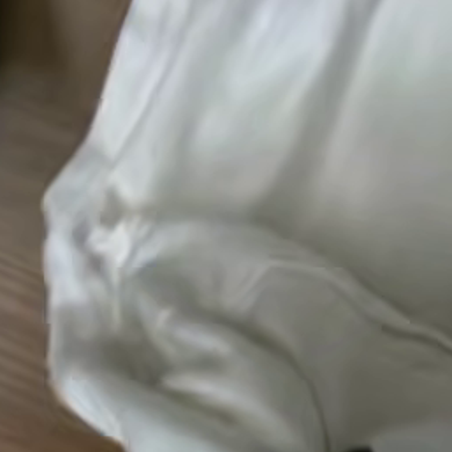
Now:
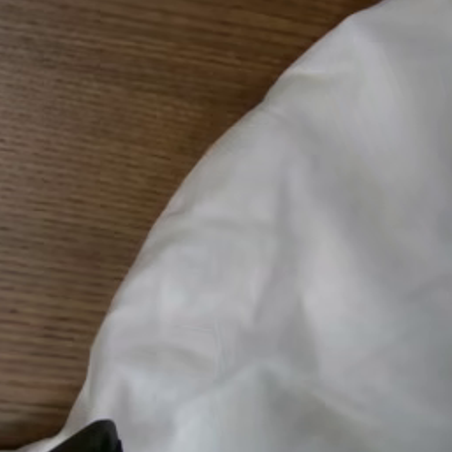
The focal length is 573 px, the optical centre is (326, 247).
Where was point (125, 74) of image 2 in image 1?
out of view
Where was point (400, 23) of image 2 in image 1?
out of view
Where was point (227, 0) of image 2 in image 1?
out of view
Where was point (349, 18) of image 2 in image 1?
out of view
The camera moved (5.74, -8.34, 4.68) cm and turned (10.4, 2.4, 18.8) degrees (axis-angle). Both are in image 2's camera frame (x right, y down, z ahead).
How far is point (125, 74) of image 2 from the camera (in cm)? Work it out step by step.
Match in image 1: out of view, so can't triangulate
Depth by eye ≈ 16.6 cm
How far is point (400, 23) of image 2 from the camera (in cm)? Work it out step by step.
Match in image 1: out of view, so can't triangulate
Depth by eye ≈ 18.0 cm
